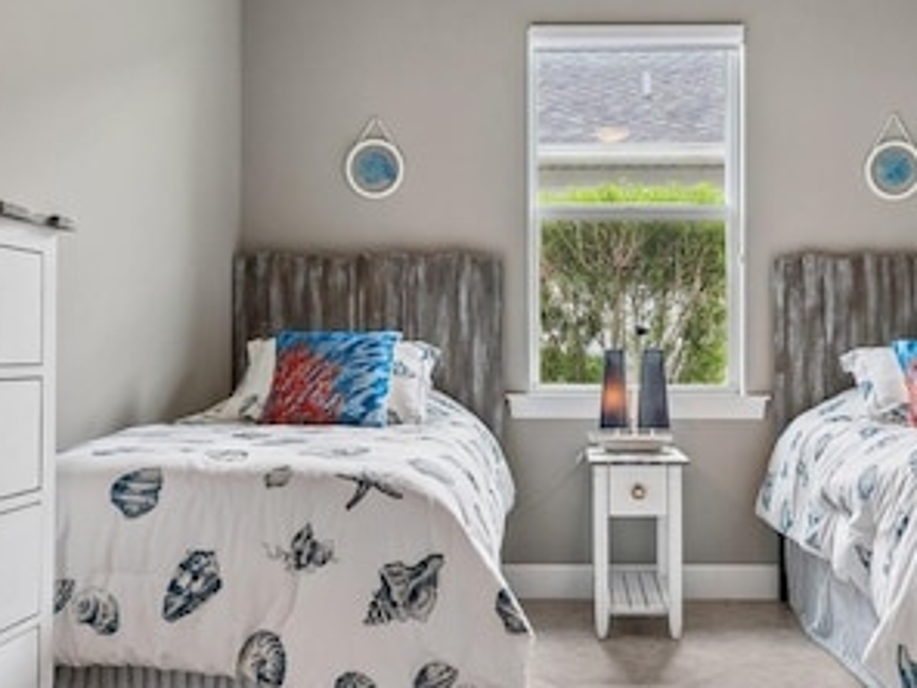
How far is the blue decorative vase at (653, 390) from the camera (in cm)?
356.2
